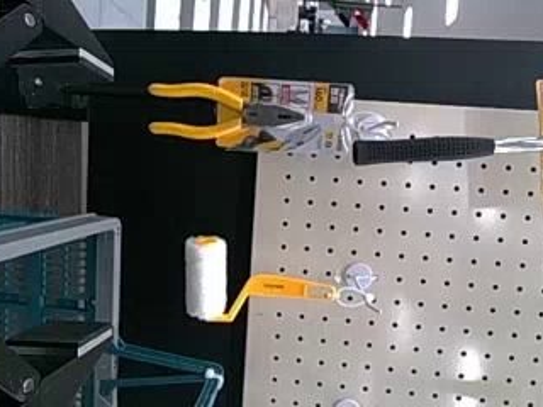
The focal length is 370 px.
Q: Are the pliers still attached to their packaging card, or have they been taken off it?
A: Still attached to the card
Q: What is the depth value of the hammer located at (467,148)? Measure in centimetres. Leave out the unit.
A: 34.0
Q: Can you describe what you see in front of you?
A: A light pegboard dotted with holes has tools hanging from it, including yellow-handled pliers on a packaging card, a small paint roller with an orange handle, and a tool with a black grip and a metal shaft. Behind part of the board is a black surface, and a grey and teal basket or crate is at the lower left. Dark gripper parts show along the left edge of your view.
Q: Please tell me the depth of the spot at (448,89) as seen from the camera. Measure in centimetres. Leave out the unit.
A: 44.5
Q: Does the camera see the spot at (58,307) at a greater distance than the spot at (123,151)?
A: no
